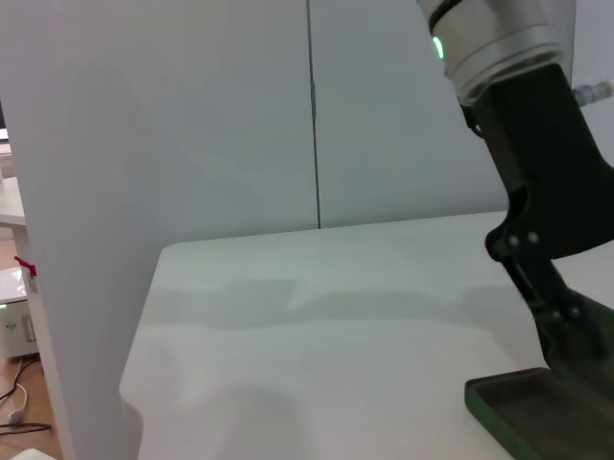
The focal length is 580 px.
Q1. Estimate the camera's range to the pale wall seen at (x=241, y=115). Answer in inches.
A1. approximately 30.3 in

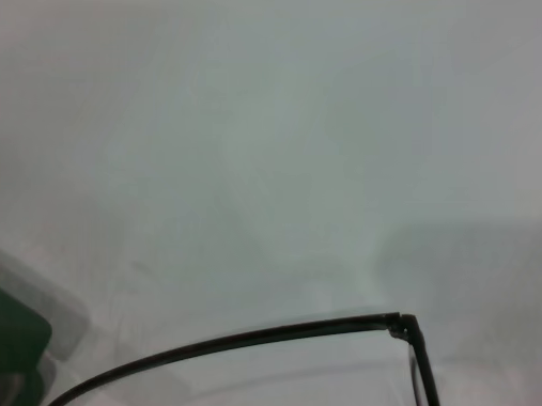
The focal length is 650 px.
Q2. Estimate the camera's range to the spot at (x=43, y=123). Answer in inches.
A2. approximately 12.1 in

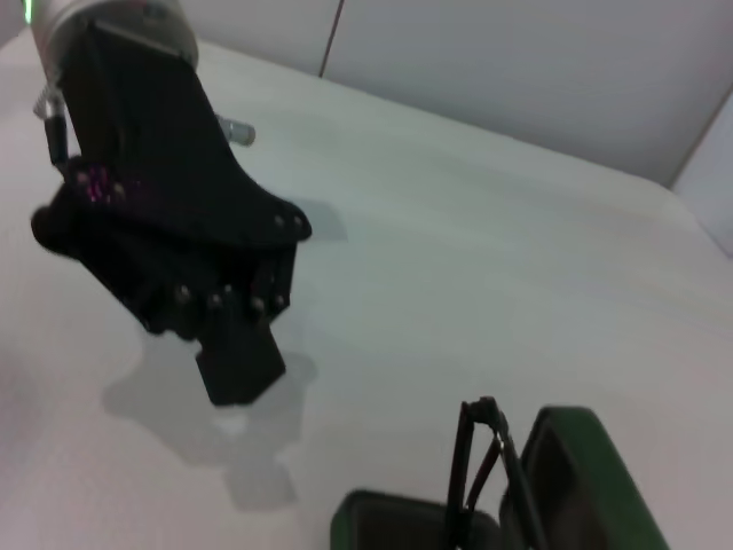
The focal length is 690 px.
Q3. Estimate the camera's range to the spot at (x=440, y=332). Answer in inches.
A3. approximately 17.5 in

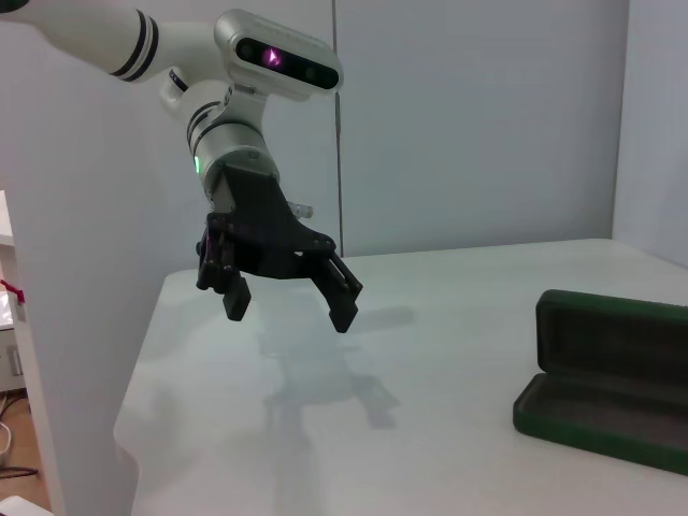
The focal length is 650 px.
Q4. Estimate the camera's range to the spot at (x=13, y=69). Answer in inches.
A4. approximately 27.8 in

